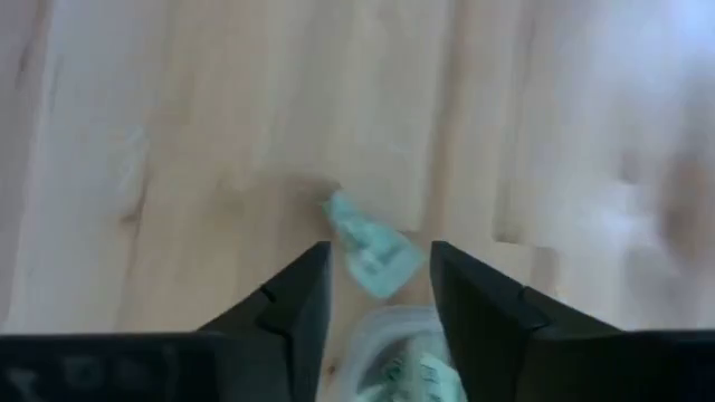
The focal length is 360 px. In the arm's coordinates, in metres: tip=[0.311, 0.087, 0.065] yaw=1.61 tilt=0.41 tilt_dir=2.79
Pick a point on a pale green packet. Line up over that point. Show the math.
Pale green packet: pixel (385, 258)
Spot straight below the gripper: (353, 240)
Offset right in the picture ~ 0.018 m
Offset up in the picture ~ -0.010 m
Picture right, in the arm's axes = (cos(yaw), sin(yaw)) = (cos(1.61), sin(1.61)) = (-0.039, 0.999)
Picture up, in the arm's axes = (-sin(yaw), cos(yaw)) = (-0.999, -0.039)
Move = offset right * picture right + offset up * picture up = 0.018 * (-0.039, 0.999) + (-0.010) * (-0.999, -0.039) = (0.009, 0.018) m
Target = tip + move = (0.311, 0.087) + (0.009, 0.018) = (0.320, 0.105) m
Length of the move = sqrt(0.009**2 + 0.018**2) = 0.02012 m
Already lined up (within 0.02 m)? 0.02012 >= 0.02, so no
